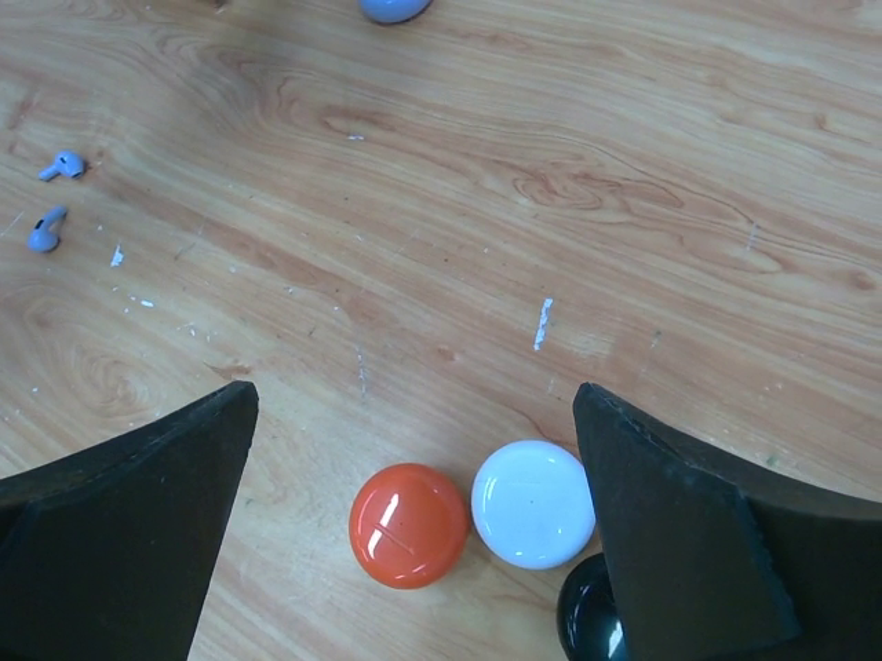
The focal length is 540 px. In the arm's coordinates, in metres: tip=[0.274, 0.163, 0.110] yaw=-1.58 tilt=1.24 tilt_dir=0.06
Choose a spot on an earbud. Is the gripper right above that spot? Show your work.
Earbud: at (44, 240)
Going straight down, the gripper lands at: (465, 448)
Gap right in the picture ≈ -0.254 m
Gap up in the picture ≈ 0.130 m
Picture right, in the arm's axes = (cos(yaw), sin(yaw)) = (cos(-1.58), sin(-1.58)) = (-0.009, -1.000)
Picture up, in the arm's axes = (-sin(yaw), cos(yaw)) = (1.000, -0.009)
Move = gap right · picture right + gap up · picture up = -0.254 · (-0.009, -1.000) + 0.130 · (1.000, -0.009) = (0.132, 0.253) m
Goal = tip + move = (0.274, 0.163) + (0.132, 0.253) = (0.406, 0.416) m
Length of the move = √(0.132² + 0.253²) = 0.285 m
Lined up (within 0.02 m)? 0.285 ≥ 0.02, so no
